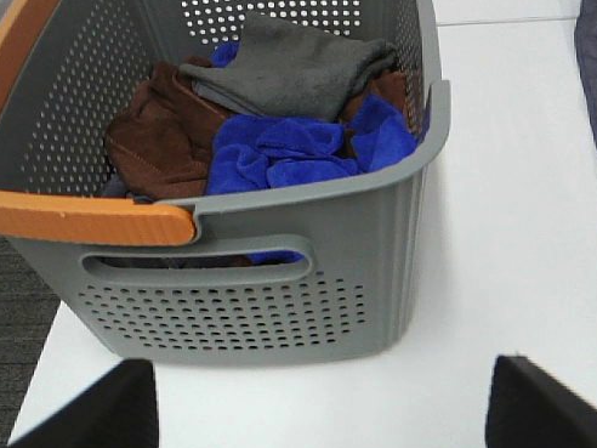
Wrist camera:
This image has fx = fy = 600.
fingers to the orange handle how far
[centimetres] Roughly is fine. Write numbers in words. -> eighteen centimetres
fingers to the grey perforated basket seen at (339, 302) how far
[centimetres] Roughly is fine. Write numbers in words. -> twenty-three centimetres
